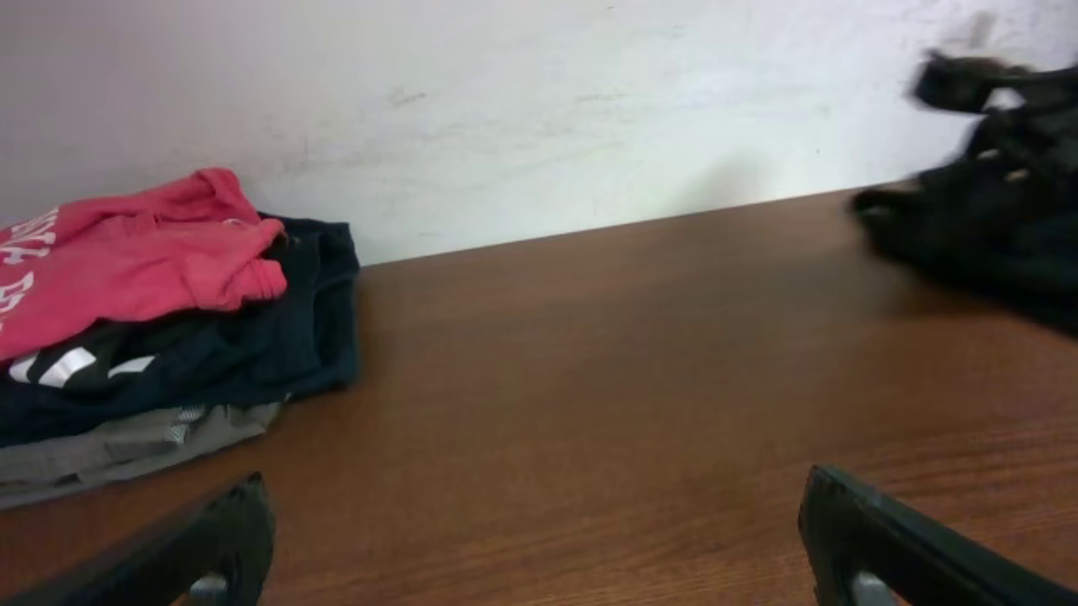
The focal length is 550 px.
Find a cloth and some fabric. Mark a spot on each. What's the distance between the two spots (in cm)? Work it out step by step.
Cloth: at (155, 440), depth ≈ 35.0 cm
Fabric: at (132, 258), depth ≈ 38.0 cm
Gap in the image plane ≈ 12.6 cm
Depth gap = 38.0 - 35.0 = 3.0 cm
Straight-line distance = √(gap in the image plane² + depth gap²) = √(12.6² + 3.0²) = 13.0 cm
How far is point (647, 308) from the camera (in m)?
0.472
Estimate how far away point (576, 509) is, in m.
0.300
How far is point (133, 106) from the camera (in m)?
0.516
